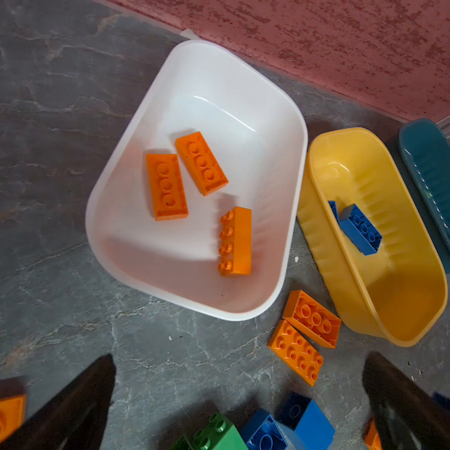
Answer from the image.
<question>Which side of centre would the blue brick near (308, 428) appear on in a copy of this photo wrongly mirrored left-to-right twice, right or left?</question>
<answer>right</answer>
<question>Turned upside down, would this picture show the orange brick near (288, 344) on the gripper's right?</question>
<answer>no</answer>
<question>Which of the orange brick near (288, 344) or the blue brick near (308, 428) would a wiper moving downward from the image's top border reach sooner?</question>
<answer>the orange brick</answer>
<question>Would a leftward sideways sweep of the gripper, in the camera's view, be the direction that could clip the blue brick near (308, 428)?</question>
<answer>no</answer>
